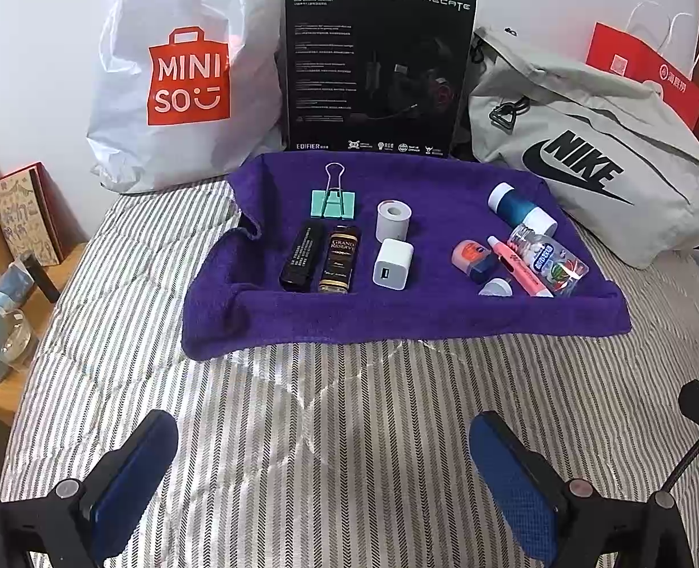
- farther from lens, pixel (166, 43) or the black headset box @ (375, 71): the black headset box @ (375, 71)
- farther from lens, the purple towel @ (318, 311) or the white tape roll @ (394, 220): the white tape roll
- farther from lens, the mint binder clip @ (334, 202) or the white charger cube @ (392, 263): the mint binder clip
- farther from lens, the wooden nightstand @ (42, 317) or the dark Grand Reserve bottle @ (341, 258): the wooden nightstand
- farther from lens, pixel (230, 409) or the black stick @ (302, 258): the black stick @ (302, 258)
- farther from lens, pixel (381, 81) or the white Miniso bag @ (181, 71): pixel (381, 81)
